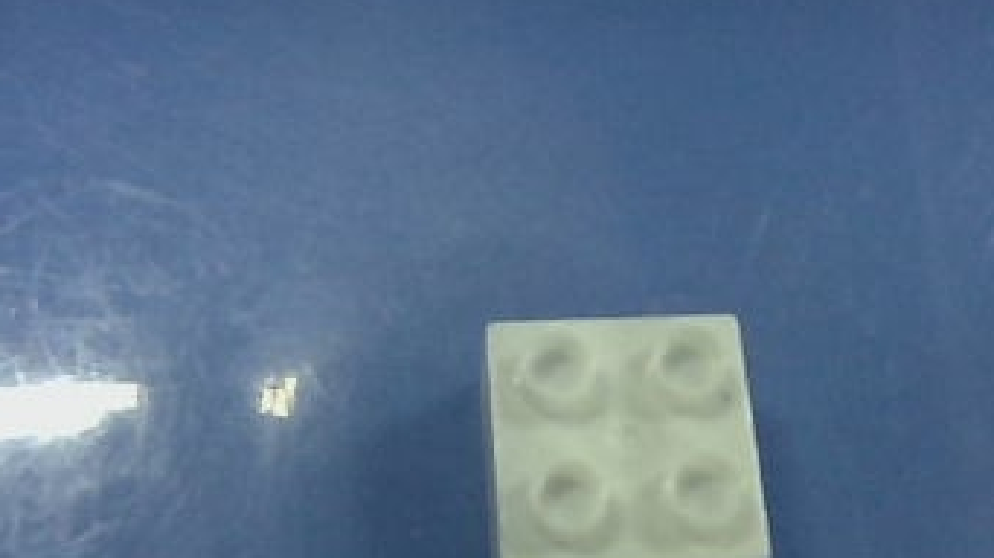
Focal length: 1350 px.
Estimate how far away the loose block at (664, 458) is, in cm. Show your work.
Real size ≈ 3.2 cm
Opposite edges: (493, 465), (757, 455)
Size in pixels = √((757 − 493)² + (465 − 455)²) = 264 px
Distance from the camera = focal length × real size ÷ size in pixels = 1350 × 3.2 ÷ 264 = 16.4 cm
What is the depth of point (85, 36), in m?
0.202
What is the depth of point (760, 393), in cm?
18.8
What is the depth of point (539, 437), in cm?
16.1
